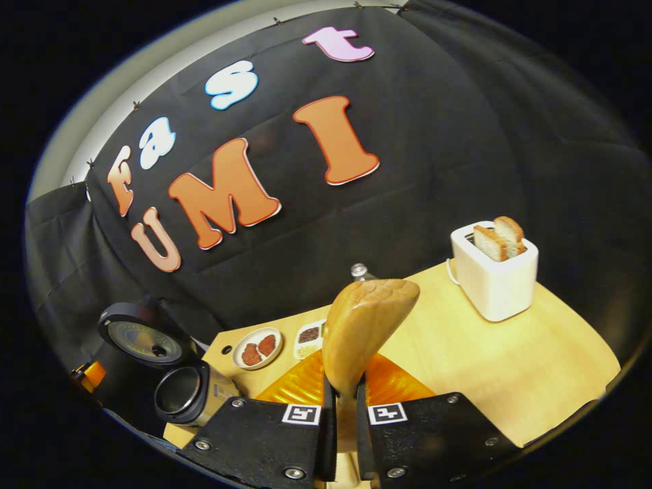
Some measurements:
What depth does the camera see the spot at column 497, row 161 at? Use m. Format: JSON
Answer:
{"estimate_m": 0.514}
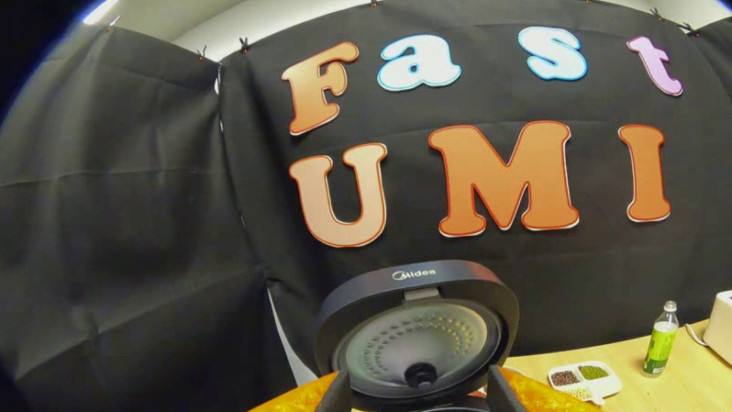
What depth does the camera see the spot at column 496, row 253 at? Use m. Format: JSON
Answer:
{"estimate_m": 0.670}
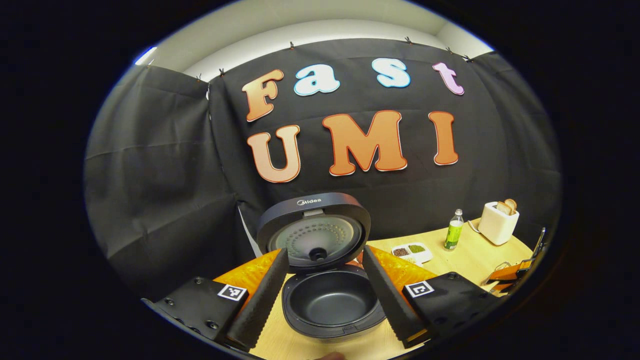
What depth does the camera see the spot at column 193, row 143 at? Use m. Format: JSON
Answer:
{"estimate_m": 0.640}
